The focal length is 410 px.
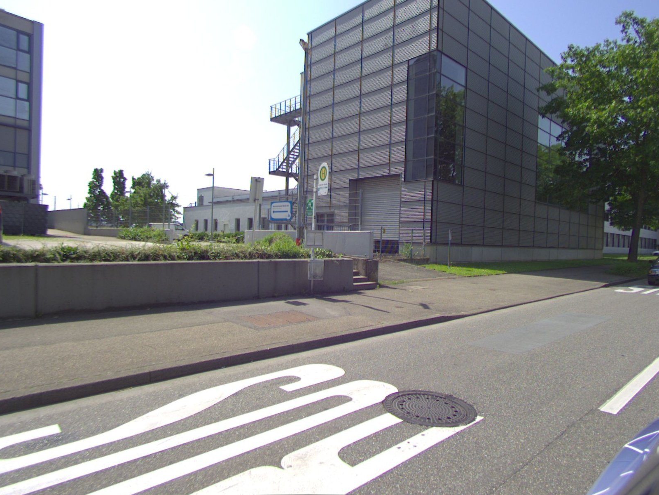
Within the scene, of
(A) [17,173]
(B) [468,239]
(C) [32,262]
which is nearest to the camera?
(C) [32,262]

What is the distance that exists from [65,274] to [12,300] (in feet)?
2.59

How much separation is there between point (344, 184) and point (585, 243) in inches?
1075

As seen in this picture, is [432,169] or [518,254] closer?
[432,169]

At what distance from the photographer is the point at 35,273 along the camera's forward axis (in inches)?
245

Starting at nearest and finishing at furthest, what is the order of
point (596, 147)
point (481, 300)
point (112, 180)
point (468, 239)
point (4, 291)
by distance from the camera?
point (4, 291)
point (481, 300)
point (468, 239)
point (596, 147)
point (112, 180)

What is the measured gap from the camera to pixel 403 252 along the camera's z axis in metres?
21.0

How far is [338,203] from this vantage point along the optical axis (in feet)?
88.4

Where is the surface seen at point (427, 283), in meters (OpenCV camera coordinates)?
(3.19, 1.12, 13.60)

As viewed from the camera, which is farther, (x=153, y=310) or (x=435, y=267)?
(x=435, y=267)

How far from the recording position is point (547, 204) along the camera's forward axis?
32955 millimetres

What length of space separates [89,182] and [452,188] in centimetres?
7005

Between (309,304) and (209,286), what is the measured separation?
2130mm

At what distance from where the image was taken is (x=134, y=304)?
286 inches

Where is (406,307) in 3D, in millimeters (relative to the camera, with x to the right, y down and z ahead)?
(1673, 1256, 9025)

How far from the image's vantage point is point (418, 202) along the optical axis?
22.5m

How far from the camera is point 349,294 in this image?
10326 mm

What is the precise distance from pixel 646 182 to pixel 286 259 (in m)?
24.4

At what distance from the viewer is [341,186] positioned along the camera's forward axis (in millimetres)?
26781

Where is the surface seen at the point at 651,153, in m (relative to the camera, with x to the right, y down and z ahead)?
(16.37, -4.61, 21.62)

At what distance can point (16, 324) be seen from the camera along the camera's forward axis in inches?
230

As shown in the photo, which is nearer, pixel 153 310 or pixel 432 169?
pixel 153 310

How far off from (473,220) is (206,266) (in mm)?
20084
